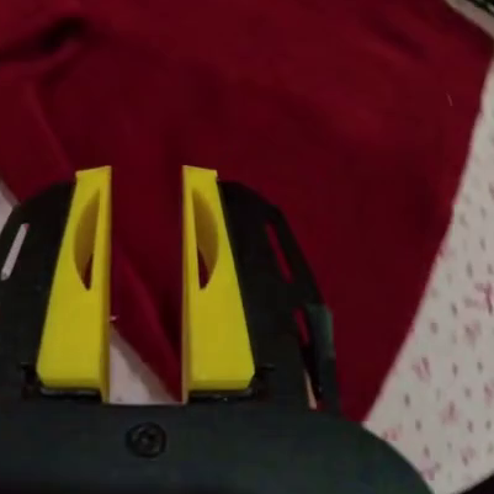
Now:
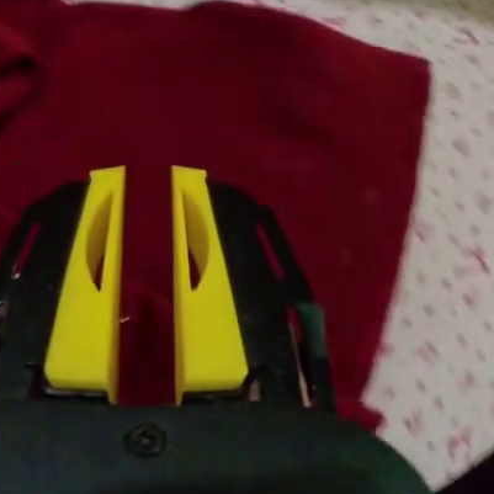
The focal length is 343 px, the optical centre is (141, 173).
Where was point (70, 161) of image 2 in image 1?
[141, 93]
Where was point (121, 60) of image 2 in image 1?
[212, 22]
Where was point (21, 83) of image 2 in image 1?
[111, 15]
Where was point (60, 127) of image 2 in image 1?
[139, 62]
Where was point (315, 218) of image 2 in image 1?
[354, 206]
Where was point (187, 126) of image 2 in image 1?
[259, 92]
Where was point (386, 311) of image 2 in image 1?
[396, 312]
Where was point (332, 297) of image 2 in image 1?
[351, 282]
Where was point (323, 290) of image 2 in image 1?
[345, 272]
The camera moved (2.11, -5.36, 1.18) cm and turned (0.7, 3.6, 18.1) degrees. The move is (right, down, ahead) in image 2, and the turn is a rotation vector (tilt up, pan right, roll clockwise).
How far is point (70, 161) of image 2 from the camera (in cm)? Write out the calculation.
In image 1: (141, 93)
Lens distortion: small
Corrected for the turn = (141, 93) rotated by (-0.7, -3.6, -18.1) degrees = (96, 104)
Parallax in y = 104 - 161 = -57 px
Pixels from centre = 104 - 173 = -69 px
Depth = (focal length * move down - pixels from centre * move ahead) / parallax = (343 * (-5.36) - (-69) * 1.18) / (-57) = (-1838.48 - (-81.42)) / (-57) = -1757.06 / (-57) = 30.8 cm
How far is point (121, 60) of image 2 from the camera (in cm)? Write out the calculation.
In image 1: (212, 22)
Lens distortion: too large to triangulate
Depth ≈ 32.5 cm
